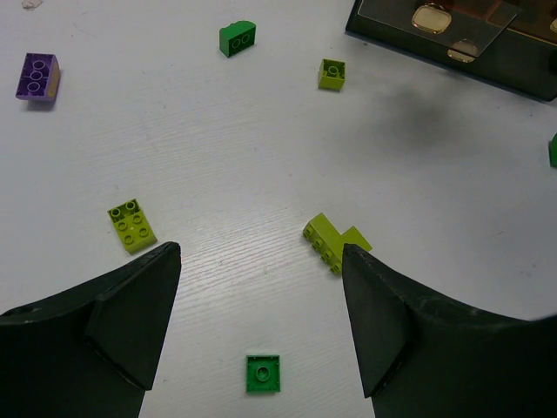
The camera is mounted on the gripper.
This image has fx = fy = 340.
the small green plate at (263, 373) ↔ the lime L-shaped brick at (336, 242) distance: 15 cm
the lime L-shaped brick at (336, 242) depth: 36 cm
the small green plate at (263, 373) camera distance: 32 cm
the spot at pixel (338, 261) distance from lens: 36 cm
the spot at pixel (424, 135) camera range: 46 cm
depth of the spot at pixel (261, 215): 39 cm
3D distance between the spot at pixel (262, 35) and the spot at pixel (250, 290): 36 cm
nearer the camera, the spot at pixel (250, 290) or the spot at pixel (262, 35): The spot at pixel (250, 290)
